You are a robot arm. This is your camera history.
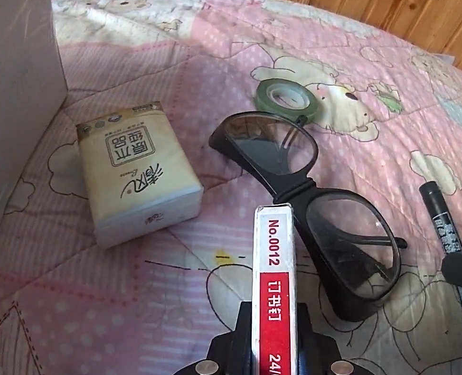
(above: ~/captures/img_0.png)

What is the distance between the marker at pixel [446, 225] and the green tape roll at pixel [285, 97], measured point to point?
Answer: Approximately 6 in
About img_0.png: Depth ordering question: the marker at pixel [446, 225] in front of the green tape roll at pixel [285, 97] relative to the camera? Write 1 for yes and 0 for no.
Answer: 1
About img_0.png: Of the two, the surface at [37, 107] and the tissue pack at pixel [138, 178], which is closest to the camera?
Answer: The tissue pack at pixel [138, 178]
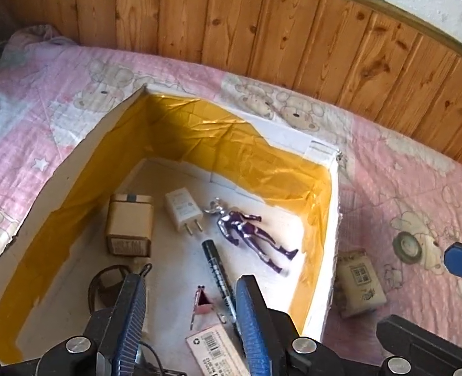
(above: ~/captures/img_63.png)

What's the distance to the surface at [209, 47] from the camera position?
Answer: Approximately 22 in
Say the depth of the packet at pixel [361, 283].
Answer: Approximately 13 in
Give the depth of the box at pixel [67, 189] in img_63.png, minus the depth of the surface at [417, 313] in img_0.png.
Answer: 5 in
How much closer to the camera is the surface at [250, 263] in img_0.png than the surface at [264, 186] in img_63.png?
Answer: 10 in
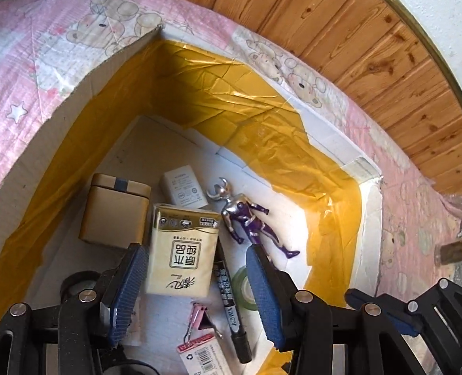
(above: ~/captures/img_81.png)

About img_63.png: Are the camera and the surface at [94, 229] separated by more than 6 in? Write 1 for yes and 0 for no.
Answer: 1
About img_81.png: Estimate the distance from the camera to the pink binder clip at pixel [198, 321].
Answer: Approximately 7 in
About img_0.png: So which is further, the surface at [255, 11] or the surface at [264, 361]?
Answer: The surface at [255, 11]
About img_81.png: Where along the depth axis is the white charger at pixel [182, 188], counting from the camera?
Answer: Approximately 8 in
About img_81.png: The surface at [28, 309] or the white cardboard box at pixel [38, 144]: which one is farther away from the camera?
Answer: The white cardboard box at pixel [38, 144]
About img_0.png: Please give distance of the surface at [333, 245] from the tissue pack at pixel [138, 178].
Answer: Approximately 4 in
